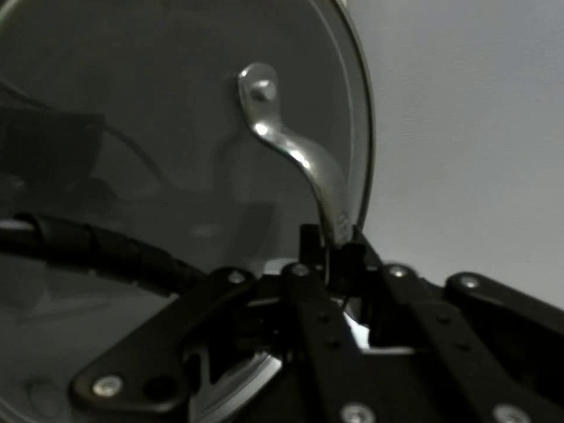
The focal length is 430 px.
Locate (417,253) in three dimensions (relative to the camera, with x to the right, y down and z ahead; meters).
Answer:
(0.122, 0.038, 0.401)

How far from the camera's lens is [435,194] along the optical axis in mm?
371

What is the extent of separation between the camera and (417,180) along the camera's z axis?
37.6 centimetres

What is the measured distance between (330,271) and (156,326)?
74 mm

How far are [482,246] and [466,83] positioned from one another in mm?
131

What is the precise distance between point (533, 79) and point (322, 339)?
0.935 ft

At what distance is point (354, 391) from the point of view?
0.08 metres

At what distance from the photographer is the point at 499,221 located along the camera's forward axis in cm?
34.8

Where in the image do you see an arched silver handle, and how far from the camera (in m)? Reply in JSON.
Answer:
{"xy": [304, 158], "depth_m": 0.155}

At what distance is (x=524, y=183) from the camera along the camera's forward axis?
12.87 inches

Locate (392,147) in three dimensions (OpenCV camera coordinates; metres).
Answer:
(0.094, -0.055, 0.377)

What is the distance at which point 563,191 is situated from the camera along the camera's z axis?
31.4cm

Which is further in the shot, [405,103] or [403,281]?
[405,103]

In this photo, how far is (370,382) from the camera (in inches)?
3.14

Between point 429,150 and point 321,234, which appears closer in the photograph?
point 321,234

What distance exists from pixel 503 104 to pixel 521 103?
1.1 centimetres

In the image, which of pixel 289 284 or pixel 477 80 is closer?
pixel 289 284

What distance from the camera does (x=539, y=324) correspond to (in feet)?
0.37
